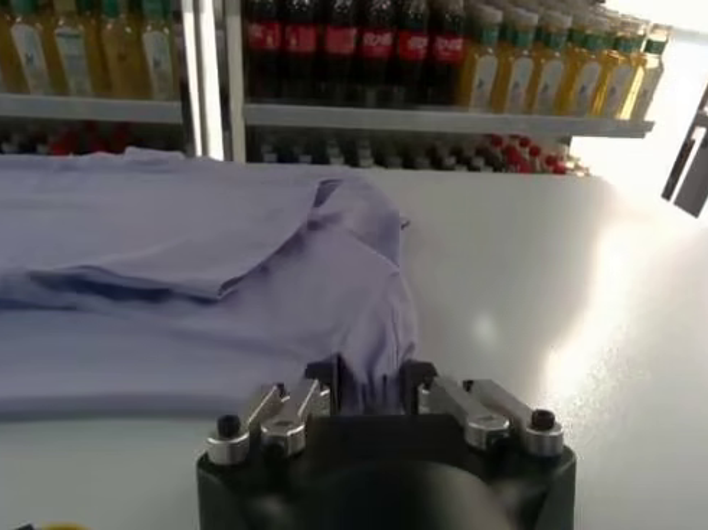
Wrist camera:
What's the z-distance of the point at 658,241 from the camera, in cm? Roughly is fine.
About 40 cm.
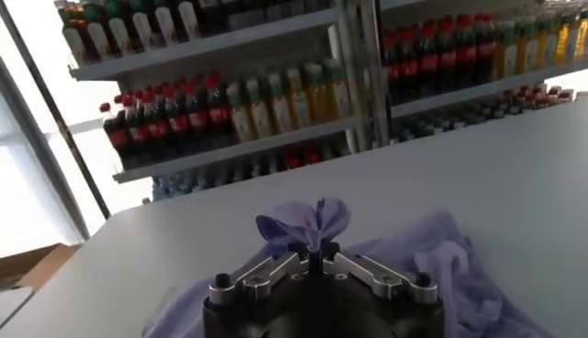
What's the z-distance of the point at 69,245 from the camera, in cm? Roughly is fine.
About 189 cm.
